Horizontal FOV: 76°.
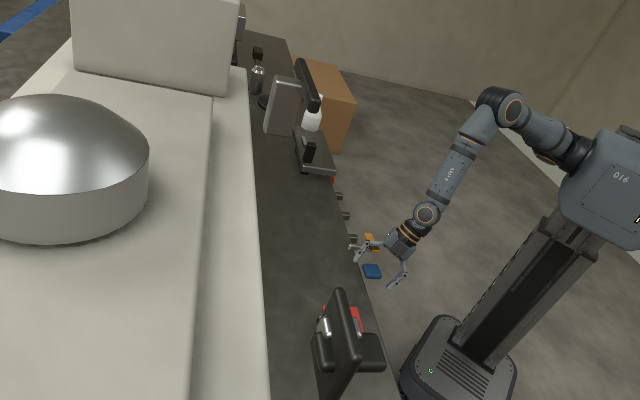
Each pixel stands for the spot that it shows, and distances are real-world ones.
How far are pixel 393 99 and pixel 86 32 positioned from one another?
425.6cm

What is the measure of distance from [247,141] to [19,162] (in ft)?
2.162

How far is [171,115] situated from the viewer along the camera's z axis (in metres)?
0.988

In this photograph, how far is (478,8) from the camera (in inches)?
201.85

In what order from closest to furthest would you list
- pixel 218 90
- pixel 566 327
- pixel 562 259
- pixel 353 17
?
pixel 218 90, pixel 562 259, pixel 566 327, pixel 353 17

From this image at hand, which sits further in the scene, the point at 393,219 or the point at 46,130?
the point at 393,219

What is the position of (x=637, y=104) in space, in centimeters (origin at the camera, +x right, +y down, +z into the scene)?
(393.6, -118.4, 505.3)

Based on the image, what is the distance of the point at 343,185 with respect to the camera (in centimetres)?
309.9

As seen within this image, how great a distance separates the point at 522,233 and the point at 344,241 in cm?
260.3

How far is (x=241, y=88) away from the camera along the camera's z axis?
1431 mm

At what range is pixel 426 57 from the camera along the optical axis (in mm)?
5414

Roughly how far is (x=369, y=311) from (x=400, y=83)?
5.030 metres

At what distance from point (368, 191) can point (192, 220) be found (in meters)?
2.487

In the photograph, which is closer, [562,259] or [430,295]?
[562,259]

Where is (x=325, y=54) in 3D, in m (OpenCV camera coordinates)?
(0.070, -1.843, 5.163)

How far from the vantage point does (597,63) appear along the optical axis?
5.640m

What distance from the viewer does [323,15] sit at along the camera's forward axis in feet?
15.977

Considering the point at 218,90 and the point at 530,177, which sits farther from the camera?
the point at 530,177

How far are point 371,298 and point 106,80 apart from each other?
169.1cm

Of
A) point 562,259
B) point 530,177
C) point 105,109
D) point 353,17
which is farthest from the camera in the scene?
point 353,17

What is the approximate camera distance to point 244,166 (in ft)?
3.437

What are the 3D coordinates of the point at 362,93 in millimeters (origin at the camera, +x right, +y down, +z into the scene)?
(508, -1274, 4877)

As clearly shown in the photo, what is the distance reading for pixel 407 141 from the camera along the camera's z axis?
4112 mm
